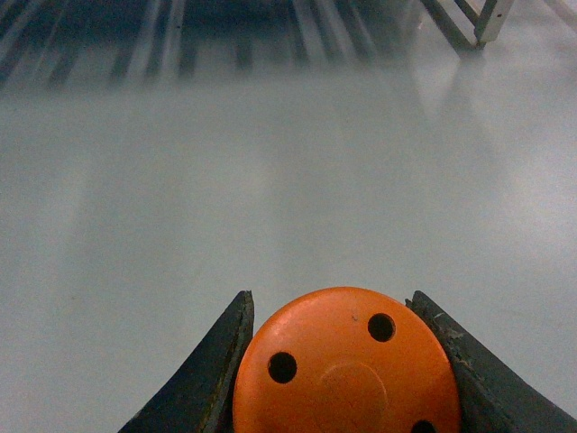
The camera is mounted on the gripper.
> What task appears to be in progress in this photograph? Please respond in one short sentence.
The gripper appears to be grasping or carrying a rounded orange object.
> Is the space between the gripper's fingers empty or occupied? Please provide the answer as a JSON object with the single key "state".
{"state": "occupied"}
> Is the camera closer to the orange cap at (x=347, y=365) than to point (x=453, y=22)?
Yes
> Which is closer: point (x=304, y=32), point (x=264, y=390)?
point (x=264, y=390)
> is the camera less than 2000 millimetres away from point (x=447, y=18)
Yes
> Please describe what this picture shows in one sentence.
A rounded orange object with dark round holes or spots sits between two black gripper fingers, above a smooth, shiny grey surface, with part of a metal frame visible at the top right.
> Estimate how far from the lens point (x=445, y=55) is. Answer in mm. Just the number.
1134
